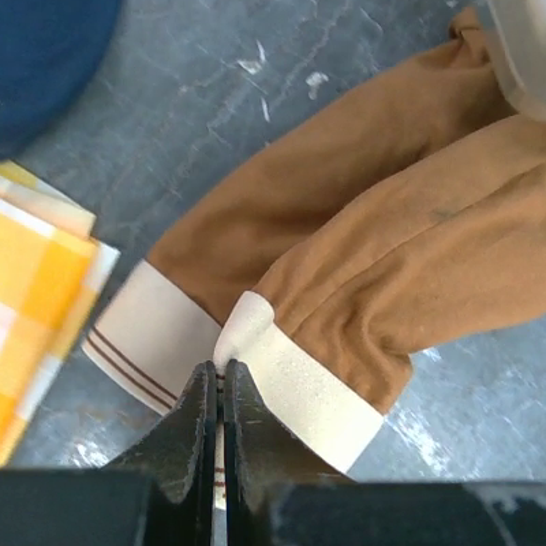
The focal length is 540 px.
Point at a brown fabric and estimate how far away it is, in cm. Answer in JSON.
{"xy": [419, 219], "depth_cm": 16.8}
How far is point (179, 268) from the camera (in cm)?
18.1
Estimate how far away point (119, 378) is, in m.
0.177
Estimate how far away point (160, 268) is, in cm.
18.0
